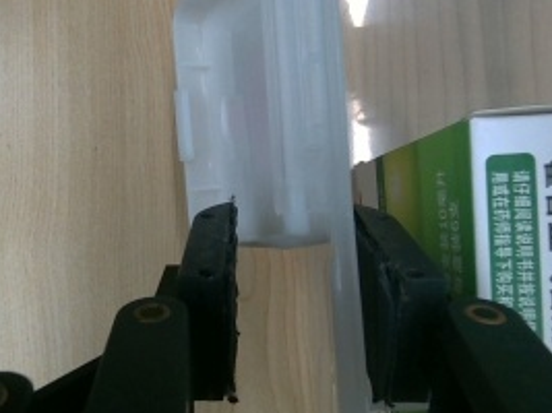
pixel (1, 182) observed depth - 6.8 inches
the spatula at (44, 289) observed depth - spatula not found
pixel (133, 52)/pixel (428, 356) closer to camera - pixel (428, 356)
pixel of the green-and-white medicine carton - (538, 252)
